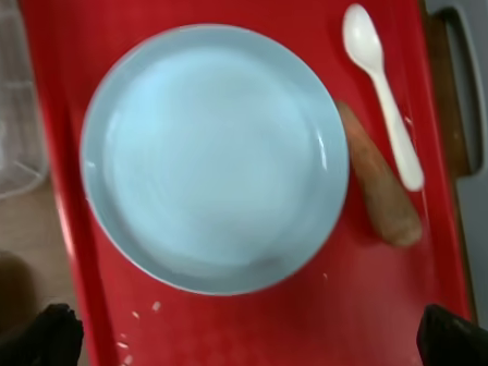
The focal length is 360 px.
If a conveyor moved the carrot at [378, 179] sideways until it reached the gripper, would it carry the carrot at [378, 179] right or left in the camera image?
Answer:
left
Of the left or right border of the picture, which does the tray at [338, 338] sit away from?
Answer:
left
